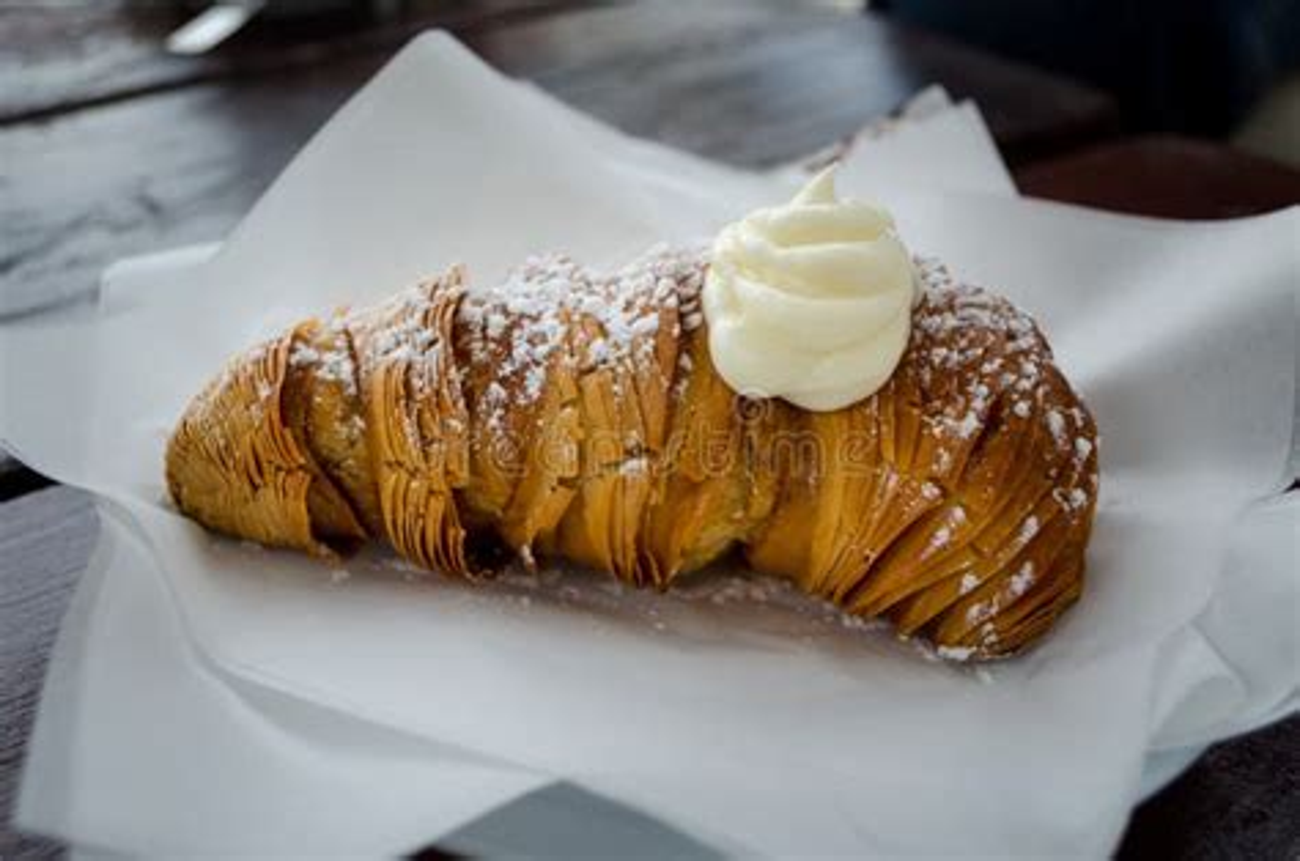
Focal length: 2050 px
- sensor-to-spot at pixel (464, 75) distance: 44.1 centimetres
- larger camera distance the spot at pixel (1177, 385) or the spot at pixel (423, 689): The spot at pixel (1177, 385)
- the whipped cream swirl depth estimate: 33.5 centimetres
- the sfogliatella pastry observed depth: 33.9 centimetres
- the spot at pixel (4, 429) range from camera: 35.9 centimetres
- spatial distance the whipped cream swirl at (810, 300) to the sfogliatella pastry at (678, 429): 3.0 centimetres
